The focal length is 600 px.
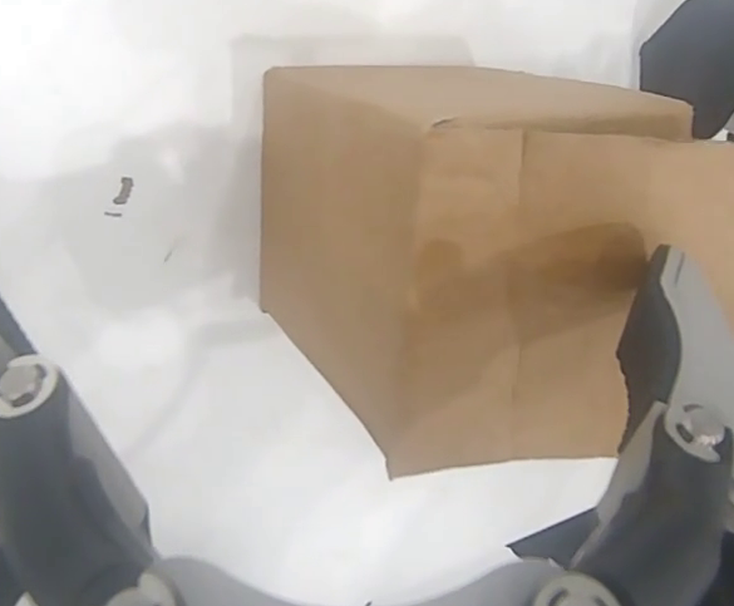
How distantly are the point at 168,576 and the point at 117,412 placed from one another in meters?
0.14

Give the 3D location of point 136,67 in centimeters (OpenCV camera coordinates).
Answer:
(-5.9, -6.0, 14.6)

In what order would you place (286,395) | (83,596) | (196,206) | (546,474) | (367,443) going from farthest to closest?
(546,474)
(367,443)
(286,395)
(196,206)
(83,596)

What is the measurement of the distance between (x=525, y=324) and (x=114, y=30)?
4.74 inches

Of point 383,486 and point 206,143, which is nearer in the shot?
point 206,143

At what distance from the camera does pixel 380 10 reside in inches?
6.83

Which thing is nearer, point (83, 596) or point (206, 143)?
point (83, 596)

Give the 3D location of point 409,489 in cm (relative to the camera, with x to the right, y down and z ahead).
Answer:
(2.0, 8.5, 28.9)

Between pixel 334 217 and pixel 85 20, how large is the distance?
0.08m

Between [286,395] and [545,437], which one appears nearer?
[545,437]

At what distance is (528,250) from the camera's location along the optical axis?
0.390ft

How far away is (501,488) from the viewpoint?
0.33 m

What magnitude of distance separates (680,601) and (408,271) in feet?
0.21

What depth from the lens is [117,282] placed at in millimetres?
171

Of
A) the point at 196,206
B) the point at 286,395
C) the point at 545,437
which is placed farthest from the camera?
the point at 286,395

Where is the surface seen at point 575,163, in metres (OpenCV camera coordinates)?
(0.041, -0.027, 0.115)

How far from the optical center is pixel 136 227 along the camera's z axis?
16.6 centimetres

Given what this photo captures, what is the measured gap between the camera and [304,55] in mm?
168

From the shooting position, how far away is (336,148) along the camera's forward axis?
133mm

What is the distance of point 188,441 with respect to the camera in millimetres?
209

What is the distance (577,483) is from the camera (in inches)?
14.88

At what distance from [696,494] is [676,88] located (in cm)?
20.6

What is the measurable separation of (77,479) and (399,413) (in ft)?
0.22
